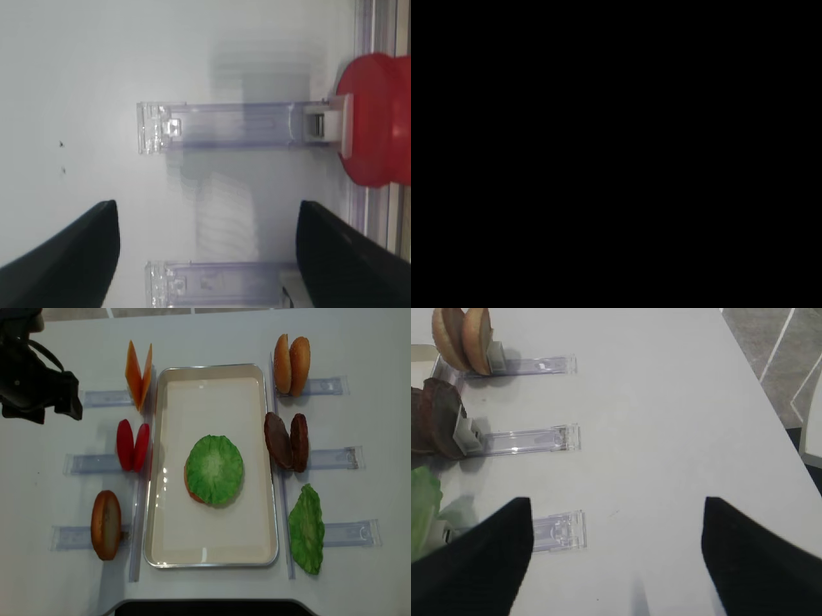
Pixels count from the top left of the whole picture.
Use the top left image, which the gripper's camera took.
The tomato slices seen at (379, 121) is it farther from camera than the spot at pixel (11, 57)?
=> Nope
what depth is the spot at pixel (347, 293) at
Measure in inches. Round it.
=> Approx. 3 in
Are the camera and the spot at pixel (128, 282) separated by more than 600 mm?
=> Nope
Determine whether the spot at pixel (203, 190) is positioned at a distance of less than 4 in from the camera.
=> Nope
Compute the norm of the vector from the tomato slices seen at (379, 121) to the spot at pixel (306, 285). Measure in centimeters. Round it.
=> Approx. 11 cm
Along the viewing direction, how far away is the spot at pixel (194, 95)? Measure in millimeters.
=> Approx. 250 mm
